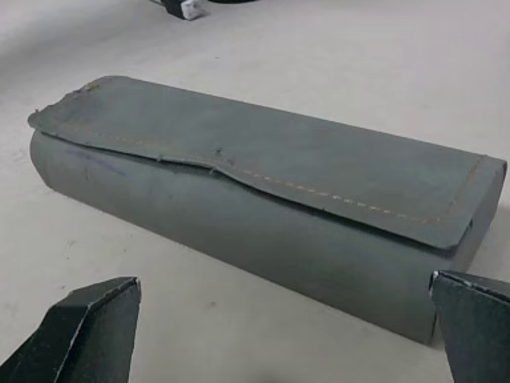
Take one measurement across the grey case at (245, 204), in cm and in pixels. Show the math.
Physical size: about 5.2 cm
Endpoints: (223, 260), (283, 112)
Size in the image = sqrt((283 - 223)^2 + (260 - 112)^2) = 160 px
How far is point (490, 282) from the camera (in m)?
0.090
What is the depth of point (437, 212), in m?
0.122
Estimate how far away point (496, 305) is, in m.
0.080
